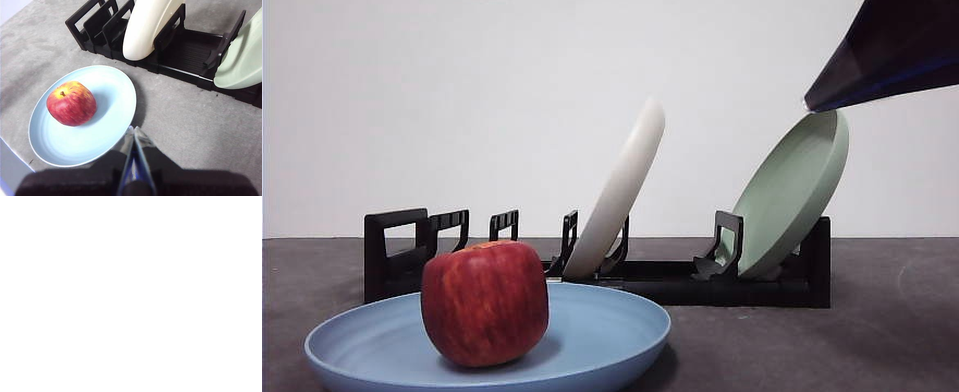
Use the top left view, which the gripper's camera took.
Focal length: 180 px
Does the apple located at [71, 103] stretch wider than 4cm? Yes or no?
yes
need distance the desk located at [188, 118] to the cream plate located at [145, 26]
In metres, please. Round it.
0.15m
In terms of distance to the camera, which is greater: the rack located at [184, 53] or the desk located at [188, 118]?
the rack
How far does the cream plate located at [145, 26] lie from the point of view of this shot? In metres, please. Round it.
0.24m
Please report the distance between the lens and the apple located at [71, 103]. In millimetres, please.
278mm
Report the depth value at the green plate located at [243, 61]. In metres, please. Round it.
0.28m
